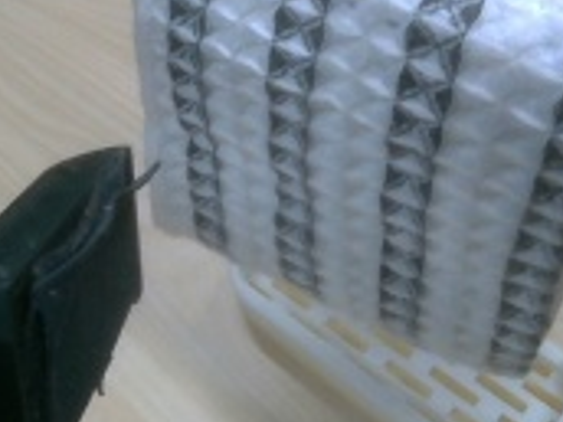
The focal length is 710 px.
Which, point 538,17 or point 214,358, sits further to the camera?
point 214,358

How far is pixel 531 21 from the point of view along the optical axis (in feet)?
0.445

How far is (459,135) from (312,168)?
0.050 m

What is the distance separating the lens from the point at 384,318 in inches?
9.02

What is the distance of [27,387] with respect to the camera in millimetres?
69

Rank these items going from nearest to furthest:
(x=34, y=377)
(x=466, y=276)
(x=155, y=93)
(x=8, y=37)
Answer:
(x=34, y=377)
(x=466, y=276)
(x=155, y=93)
(x=8, y=37)

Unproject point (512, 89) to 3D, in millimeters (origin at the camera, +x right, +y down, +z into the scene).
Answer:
(47, -24, 140)

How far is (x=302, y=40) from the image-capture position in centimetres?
17.0

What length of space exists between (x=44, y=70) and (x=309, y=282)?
29.4 cm

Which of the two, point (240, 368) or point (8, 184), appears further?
point (8, 184)

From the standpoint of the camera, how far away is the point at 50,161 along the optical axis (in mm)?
407

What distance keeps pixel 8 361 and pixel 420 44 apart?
0.111 meters

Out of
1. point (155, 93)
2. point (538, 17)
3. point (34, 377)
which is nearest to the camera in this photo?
point (34, 377)

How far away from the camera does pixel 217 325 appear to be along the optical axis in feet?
1.087

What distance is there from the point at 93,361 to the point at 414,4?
4.00 inches

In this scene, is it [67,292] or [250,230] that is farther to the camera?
[250,230]

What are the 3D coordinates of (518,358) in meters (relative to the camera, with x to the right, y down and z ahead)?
(0.068, 0.042, 0.206)

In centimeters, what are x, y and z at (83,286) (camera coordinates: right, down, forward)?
(-2.1, 0.8, 7.8)

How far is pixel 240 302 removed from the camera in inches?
13.21

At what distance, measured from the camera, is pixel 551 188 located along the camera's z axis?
0.148 m

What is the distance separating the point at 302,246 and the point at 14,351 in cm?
16.0

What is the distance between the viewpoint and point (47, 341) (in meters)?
0.071
